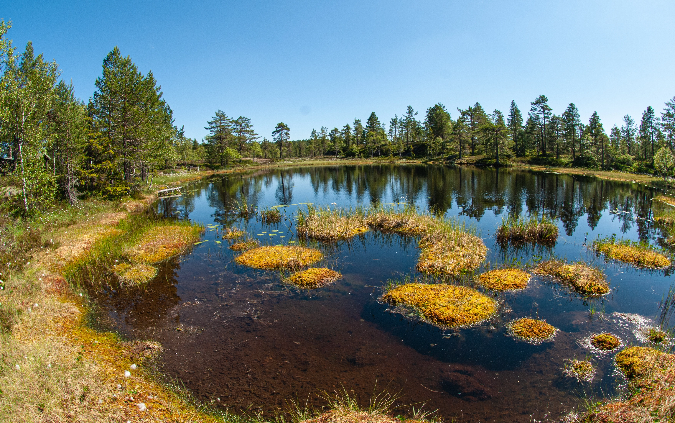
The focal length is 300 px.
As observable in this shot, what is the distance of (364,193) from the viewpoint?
108 feet

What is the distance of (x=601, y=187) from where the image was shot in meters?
35.3

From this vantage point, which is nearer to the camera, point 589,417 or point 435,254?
point 589,417

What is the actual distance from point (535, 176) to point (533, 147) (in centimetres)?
3318

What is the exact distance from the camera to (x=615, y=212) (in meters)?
22.0

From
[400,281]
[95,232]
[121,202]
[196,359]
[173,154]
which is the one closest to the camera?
[196,359]

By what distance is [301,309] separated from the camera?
9397 millimetres

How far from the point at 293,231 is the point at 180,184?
33.4 metres

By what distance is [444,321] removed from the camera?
8390 millimetres

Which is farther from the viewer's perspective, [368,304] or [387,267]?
[387,267]

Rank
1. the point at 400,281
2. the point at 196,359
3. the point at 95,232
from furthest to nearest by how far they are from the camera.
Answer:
the point at 95,232 > the point at 400,281 > the point at 196,359

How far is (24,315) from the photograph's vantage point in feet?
24.3

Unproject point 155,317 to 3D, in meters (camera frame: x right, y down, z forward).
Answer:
(-5.39, 3.15, 9.08)

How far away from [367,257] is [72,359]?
1016cm

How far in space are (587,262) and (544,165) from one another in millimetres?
60007

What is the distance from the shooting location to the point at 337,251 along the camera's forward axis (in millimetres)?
14800

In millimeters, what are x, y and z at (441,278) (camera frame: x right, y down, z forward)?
(3810, 2469, 11013)

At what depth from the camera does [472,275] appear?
11.1 meters

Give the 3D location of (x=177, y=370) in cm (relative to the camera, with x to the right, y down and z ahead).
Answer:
(-352, 352, 675)

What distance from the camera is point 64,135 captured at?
69.2 ft

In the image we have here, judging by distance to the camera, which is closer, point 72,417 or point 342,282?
point 72,417

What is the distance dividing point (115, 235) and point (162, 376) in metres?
13.4

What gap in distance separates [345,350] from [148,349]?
477 cm
